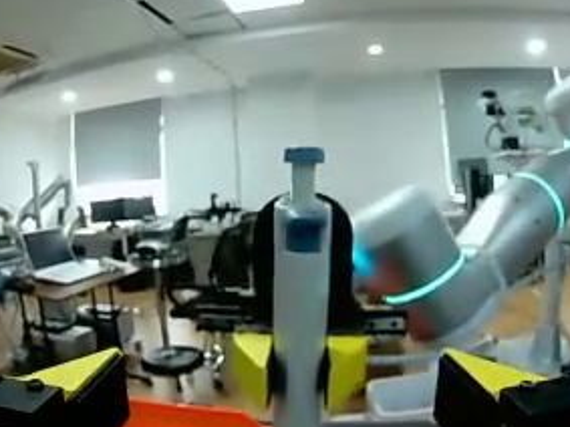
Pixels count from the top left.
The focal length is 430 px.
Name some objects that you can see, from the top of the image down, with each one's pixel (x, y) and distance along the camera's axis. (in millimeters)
1. computer monitor: [476, 184]; 4582 mm
2. computer monitor: [133, 208]; 5615 mm
3. computer monitor: [113, 210]; 5654 mm
4. computer monitor: [45, 248]; 2097 mm
5. laptop: [51, 256]; 2115 mm
6. black stool: [170, 367]; 1811 mm
7. white plastic bin: [411, 397]; 1640 mm

